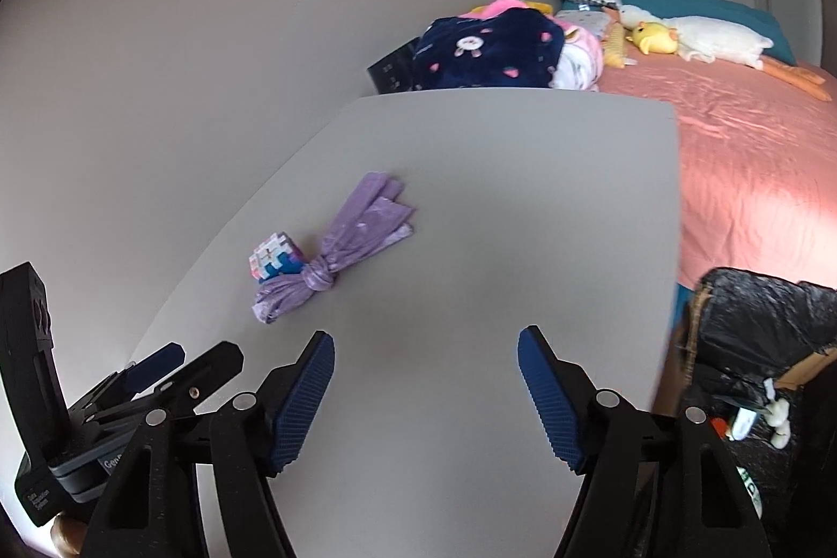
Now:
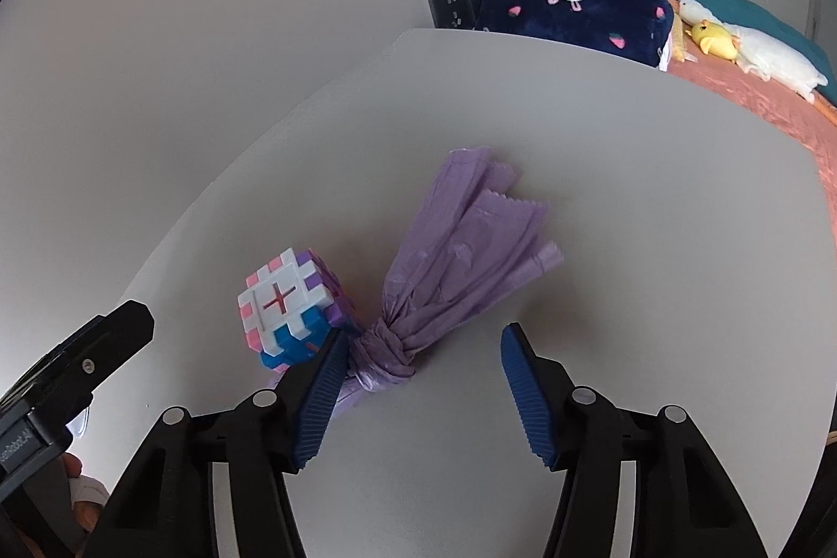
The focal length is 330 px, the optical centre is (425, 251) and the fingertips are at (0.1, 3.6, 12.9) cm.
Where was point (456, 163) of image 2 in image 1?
[369, 180]
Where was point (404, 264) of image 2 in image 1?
[333, 230]
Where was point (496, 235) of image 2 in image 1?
[382, 220]
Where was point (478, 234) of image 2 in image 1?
[372, 219]
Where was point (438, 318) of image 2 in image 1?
[347, 256]
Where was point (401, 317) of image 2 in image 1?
[329, 254]
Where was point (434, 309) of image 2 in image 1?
[346, 252]
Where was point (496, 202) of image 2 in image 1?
[385, 203]
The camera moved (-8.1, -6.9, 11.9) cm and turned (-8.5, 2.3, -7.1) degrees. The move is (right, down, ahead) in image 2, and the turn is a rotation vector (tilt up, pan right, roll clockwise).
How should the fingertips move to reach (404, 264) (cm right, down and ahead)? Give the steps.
In image 1: (333, 230)
Lens distortion: small
Without the rotation = (333, 230) rotated by (8.5, -2.3, 7.1) degrees = (323, 167)
Shift in y = 167 − 264 = -97 px
Pixels from centre = 167 − 251 = -84 px
Depth = (focal length × move down − pixels from centre × move ahead) ÷ shift = (330 × (-6.9) − (-84) × 11.9) ÷ (-97) = (-2277 − (-999.6)) ÷ (-97) = -1277.4 ÷ (-97) = 13.2 cm
Right of the camera = (x − centre x) × depth ÷ focal length = (404 − 425) × 13.2 ÷ 330 = -0.8 cm
Down from the camera = (y − centre y) × depth ÷ focal length = (264 − 251) × 13.2 ÷ 330 = 0.5 cm
From the fingertips = (right, down, depth) − fingertips = (-0.8, 0.5, 13.2) − (0.1, 3.6, 12.9) = (-0.9, -3.1, 0.3) cm
If I closed now, would that point be between the fingertips? no
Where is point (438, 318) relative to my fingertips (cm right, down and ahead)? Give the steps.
In image 1: (347, 256)
Lens distortion: small
Without the rotation = (347, 256) rotated by (8.5, -2.3, 7.1) degrees = (335, 196)
Shift in y = 196 − 318 = -122 px
Pixels from centre = 196 − 251 = -55 px
Depth = (focal length × move down − pixels from centre × move ahead) ÷ shift = (330 × (-6.9) − (-55) × 11.9) ÷ (-122) = (-2277 − (-654.5)) ÷ (-122) = -1622.5 ÷ (-122) = 13.3 cm
Right of the camera = (x − centre x) × depth ÷ focal length = (438 − 425) × 13.3 ÷ 330 = 0.5 cm
Down from the camera = (y − centre y) × depth ÷ focal length = (318 − 251) × 13.3 ÷ 330 = 2.7 cm
From the fingertips = (right, down, depth) − fingertips = (0.5, 2.7, 13.3) − (0.1, 3.6, 12.9) = (0.4, -0.9, 0.4) cm
If I closed now, would that point be between the fingertips? maybe
